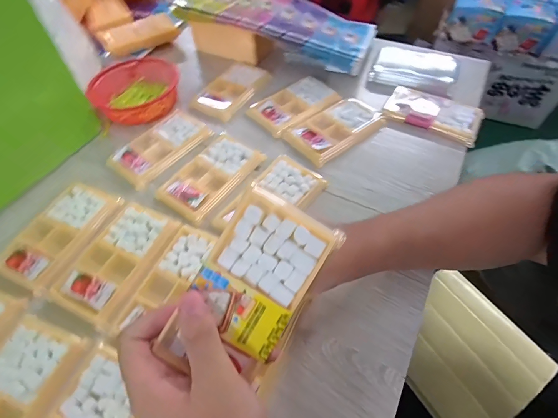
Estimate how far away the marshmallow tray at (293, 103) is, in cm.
48.3
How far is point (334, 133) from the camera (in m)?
0.44
